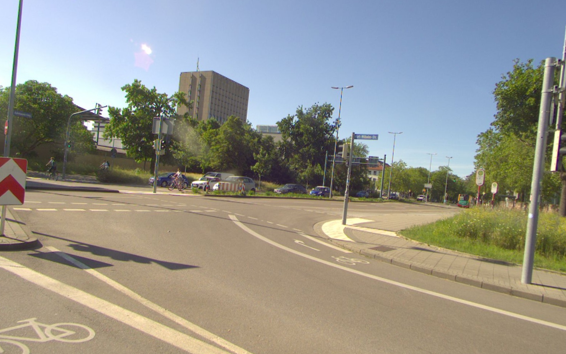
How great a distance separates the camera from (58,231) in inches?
304

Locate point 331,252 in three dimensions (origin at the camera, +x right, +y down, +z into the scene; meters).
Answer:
(1.25, 1.87, 9.70)

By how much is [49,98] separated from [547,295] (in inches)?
1548

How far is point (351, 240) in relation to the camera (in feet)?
38.8

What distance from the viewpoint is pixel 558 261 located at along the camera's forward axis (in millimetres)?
10423

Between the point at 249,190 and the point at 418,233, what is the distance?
70.8ft

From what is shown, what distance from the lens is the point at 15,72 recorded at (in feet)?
54.0

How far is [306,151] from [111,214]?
228ft

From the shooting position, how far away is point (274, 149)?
250 feet

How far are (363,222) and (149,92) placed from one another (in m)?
38.2

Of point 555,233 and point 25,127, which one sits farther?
point 25,127

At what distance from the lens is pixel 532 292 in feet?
24.2

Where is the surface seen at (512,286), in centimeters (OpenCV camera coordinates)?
(466, 214, 773)

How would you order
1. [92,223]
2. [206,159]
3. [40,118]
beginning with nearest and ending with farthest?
[92,223] < [40,118] < [206,159]

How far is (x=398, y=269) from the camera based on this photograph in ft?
28.0

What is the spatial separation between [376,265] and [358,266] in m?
0.50

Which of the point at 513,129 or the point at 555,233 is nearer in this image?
the point at 555,233

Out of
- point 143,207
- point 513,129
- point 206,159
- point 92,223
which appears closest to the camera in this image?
point 92,223

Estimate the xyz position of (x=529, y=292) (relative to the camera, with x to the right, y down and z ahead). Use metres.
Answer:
(4.76, 2.16, 7.38)

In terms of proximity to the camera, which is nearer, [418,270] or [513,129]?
[418,270]

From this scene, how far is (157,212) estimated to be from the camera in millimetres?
12404

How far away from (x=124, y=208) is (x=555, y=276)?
12429 millimetres

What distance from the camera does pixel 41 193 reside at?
15.6 metres
